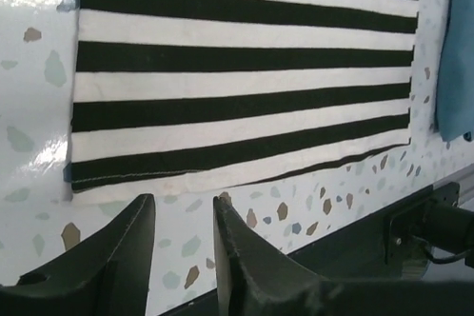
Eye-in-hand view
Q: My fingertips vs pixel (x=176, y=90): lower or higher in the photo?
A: lower
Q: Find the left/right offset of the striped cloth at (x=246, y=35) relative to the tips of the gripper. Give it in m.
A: right 0.045
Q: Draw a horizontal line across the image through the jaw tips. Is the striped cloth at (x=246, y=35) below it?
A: no
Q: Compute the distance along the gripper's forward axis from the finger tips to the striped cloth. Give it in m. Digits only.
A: 0.182
